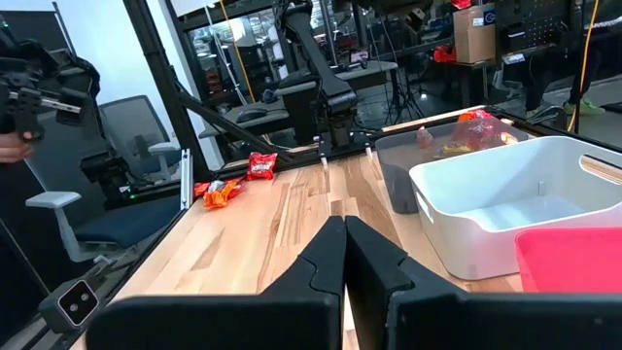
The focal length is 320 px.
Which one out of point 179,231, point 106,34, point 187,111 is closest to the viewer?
point 179,231

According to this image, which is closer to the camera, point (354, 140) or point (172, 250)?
point (172, 250)

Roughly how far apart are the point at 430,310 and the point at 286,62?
99.88 inches

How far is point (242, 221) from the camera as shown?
57.1 cm

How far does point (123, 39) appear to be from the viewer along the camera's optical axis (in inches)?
115.00

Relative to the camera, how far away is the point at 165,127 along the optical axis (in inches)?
127.08

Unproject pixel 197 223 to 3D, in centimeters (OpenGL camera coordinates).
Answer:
(-23.0, -9.2, -60.9)

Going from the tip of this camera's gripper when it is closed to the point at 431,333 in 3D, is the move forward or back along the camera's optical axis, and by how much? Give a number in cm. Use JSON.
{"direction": "back", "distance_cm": 6.6}

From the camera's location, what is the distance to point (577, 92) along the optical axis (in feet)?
8.001

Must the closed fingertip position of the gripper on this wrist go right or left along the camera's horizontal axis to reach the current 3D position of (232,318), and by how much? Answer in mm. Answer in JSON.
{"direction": "left", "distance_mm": 20}

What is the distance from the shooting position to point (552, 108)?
289.8 centimetres

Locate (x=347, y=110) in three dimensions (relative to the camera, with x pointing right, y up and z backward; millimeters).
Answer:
(70, 149, -725)

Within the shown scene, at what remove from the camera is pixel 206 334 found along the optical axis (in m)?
0.036

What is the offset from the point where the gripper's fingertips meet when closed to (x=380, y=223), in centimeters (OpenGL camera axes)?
(8.1, -5.0, -34.6)

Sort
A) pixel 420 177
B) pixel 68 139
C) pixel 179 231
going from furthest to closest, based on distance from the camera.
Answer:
pixel 68 139
pixel 179 231
pixel 420 177

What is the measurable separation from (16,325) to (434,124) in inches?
100.65

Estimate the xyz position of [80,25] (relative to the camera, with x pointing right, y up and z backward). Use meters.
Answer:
(-1.974, 1.247, -2.608)

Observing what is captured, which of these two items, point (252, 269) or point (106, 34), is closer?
point (252, 269)

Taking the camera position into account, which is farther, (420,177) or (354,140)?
(354,140)

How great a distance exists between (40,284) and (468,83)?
333.0 cm

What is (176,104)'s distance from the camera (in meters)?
0.721

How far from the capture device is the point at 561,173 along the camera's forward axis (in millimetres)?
387

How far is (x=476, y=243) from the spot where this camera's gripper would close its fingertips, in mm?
232

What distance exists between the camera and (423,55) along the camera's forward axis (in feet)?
11.249

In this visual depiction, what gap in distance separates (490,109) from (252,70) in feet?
9.756

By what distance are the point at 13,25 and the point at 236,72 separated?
1.820 metres

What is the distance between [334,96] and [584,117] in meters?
3.251
